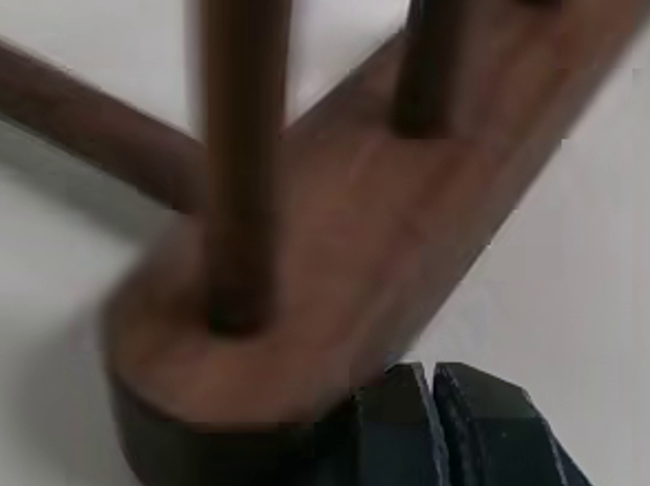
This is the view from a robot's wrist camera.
the surface at <480, 290> depth (from camera): 12.0 cm.
the surface at <494, 332> depth value: 11.5 cm.
lens-to-surface at <531, 118> distance: 12.1 cm.
